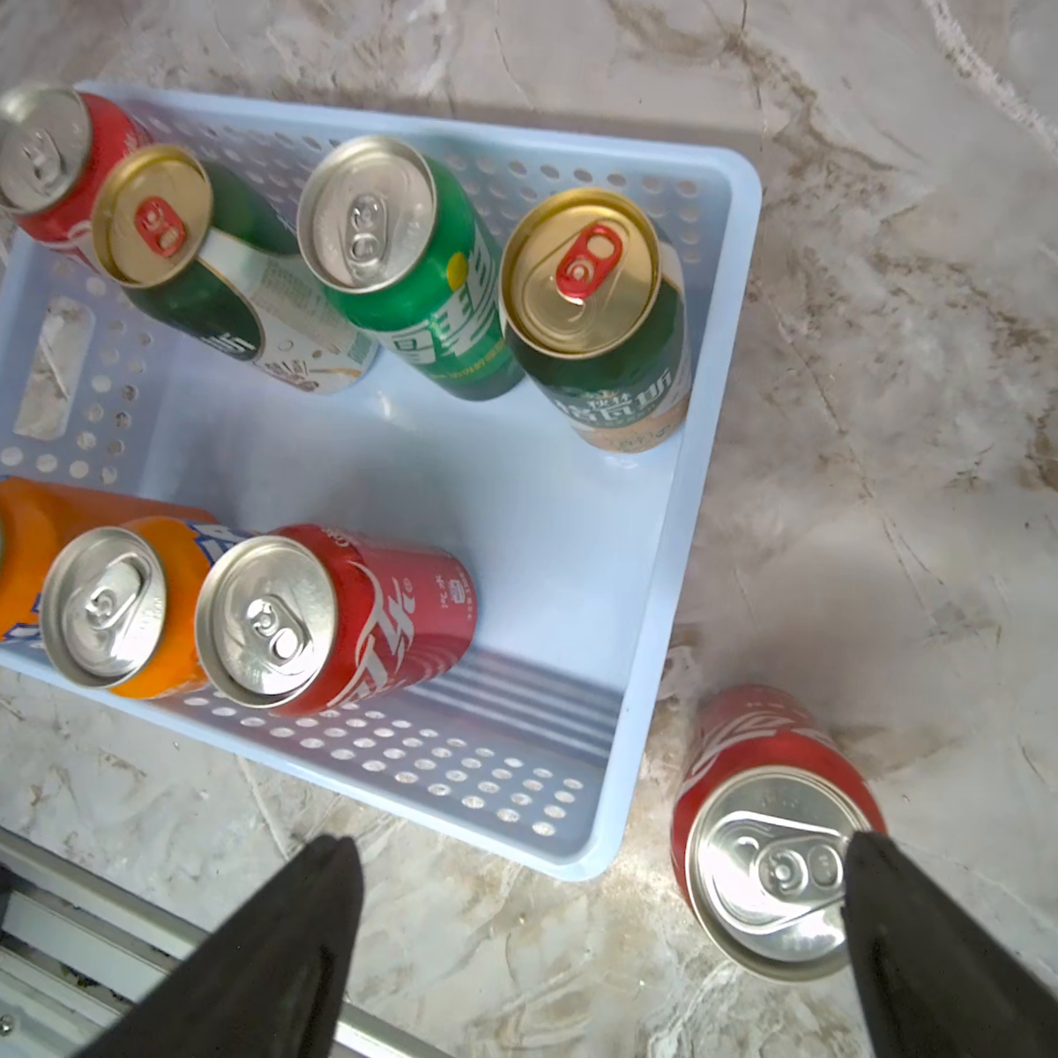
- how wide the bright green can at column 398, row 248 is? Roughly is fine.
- 6 cm.
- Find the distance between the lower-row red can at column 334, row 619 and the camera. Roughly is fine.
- 20 cm.
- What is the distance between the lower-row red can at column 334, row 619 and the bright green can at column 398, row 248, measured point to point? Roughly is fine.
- 12 cm.
